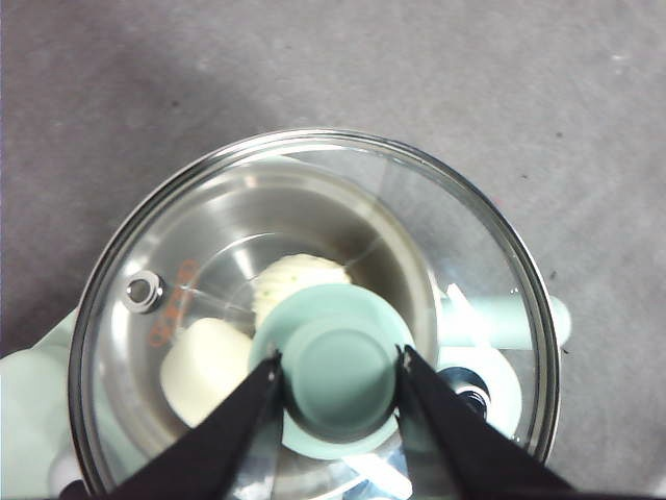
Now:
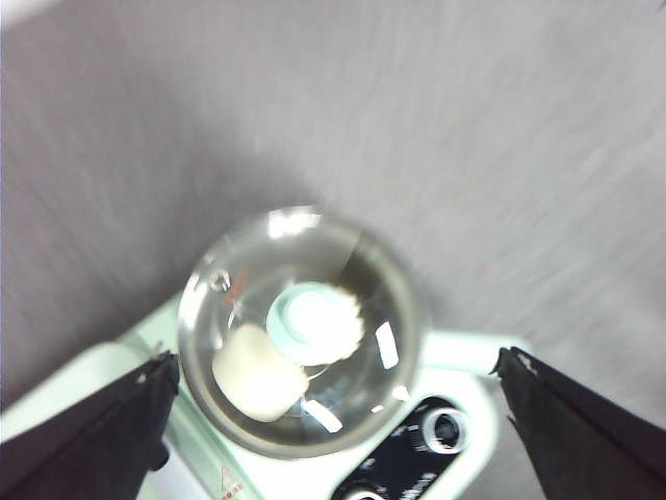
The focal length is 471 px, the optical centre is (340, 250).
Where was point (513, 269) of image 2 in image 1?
[531, 198]
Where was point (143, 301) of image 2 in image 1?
[76, 277]
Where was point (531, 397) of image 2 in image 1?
on the gripper
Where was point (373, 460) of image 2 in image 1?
hidden
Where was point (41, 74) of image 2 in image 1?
out of view
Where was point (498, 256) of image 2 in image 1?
[514, 184]
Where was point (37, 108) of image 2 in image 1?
out of view
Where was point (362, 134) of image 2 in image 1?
[337, 39]
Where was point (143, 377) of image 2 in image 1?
on the gripper
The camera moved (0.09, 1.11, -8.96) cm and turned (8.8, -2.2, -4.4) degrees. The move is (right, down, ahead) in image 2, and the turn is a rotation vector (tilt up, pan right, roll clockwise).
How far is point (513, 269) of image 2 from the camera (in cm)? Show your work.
In image 1: (531, 198)
Lens distortion: small
Corrected for the turn = (531, 198) rotated by (-8.8, 2.2, 4.4) degrees = (553, 286)
Parallax in x = 553 − 513 = 40 px
Pixels from centre = 553 − 340 = 213 px
Depth = (focal length × move right − pixels from centre × move ahead) ÷ parallax = (471 × 0.09 − 213 × (-8.96)) ÷ 40 = (42.39 − (-1908.48)) ÷ 40 = 1950.87 ÷ 40 = 48.8 cm
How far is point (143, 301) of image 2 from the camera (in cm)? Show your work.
In image 1: (76, 277)
Lens distortion: small
Corrected for the turn = (76, 277) rotated by (-8.8, 2.2, 4.4) degrees = (91, 330)
Parallax in x = 91 − 143 = -52 px
Pixels from centre = 91 − 340 = -249 px
Depth = (focal length × move right − pixels from centre × move ahead) ÷ parallax = (471 × 0.09 − (-249) × (-8.96)) ÷ (-52) = (42.39 − 2231.04) ÷ (-52) = -2188.65 ÷ (-52) = 42.1 cm
